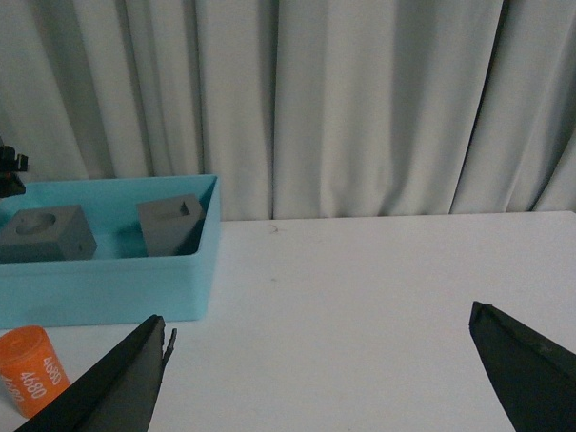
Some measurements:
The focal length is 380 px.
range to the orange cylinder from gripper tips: 33.1cm
